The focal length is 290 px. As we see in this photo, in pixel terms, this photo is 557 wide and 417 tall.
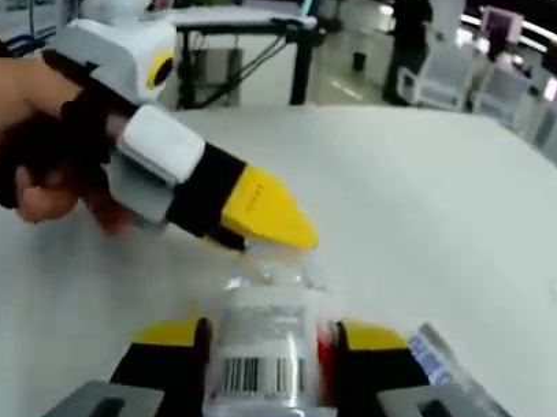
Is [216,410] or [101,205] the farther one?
[101,205]

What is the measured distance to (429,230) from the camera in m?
0.255

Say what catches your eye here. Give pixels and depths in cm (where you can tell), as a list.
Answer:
- clear plastic bottle [263,360]
- white round table [430,203]: 29.1 cm

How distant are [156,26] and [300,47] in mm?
471

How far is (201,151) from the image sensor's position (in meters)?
0.109

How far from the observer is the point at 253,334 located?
0.292ft

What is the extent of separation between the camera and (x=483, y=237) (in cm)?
25.5

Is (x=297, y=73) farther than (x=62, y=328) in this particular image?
Yes

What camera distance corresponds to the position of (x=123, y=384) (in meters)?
0.060

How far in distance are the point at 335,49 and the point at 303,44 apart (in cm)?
436.4

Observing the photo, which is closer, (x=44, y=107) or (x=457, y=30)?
(x=44, y=107)

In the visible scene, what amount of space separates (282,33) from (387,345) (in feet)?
1.310

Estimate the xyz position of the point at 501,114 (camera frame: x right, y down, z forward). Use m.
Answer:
(2.043, -0.817, 1.958)

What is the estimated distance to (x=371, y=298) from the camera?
0.190m

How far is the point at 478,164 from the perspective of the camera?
0.397m

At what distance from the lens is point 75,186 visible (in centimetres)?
12.7

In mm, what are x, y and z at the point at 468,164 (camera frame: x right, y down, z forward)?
(307, -66, 391)

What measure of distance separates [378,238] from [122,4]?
0.839 ft
